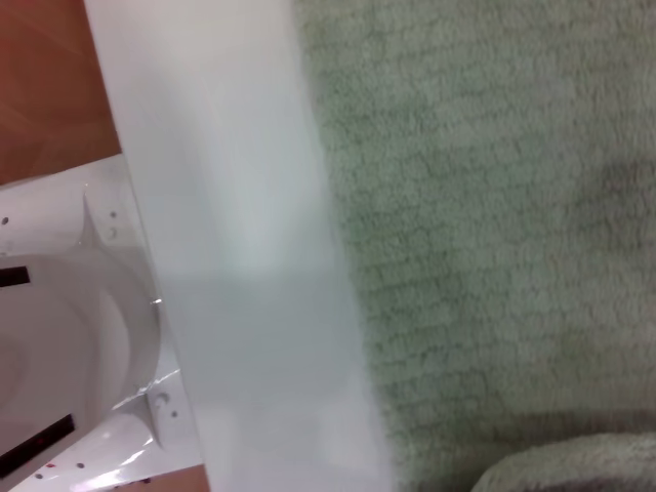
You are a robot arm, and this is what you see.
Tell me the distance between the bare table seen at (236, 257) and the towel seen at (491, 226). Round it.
Close to 9 cm.

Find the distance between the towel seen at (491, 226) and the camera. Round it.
I'd say 21 cm.

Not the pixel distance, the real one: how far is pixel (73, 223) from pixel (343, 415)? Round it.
Looks like 57 cm.

